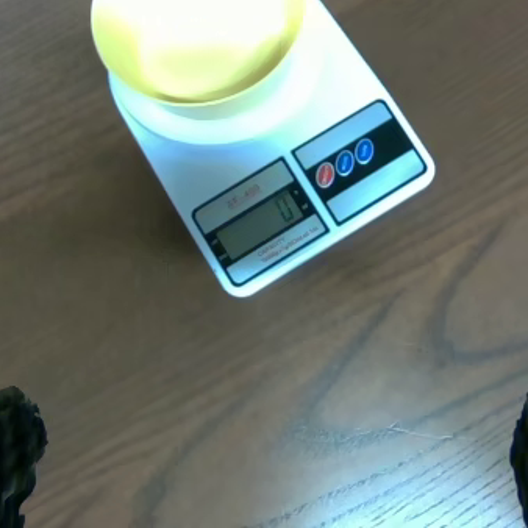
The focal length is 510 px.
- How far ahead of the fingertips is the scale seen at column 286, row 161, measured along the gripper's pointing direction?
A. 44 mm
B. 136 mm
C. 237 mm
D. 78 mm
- C.
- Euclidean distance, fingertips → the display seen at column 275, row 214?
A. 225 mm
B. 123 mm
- A.
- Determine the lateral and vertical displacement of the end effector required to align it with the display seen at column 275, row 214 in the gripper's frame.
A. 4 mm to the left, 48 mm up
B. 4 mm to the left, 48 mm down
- B.
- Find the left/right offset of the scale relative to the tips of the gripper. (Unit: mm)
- 3 mm to the right
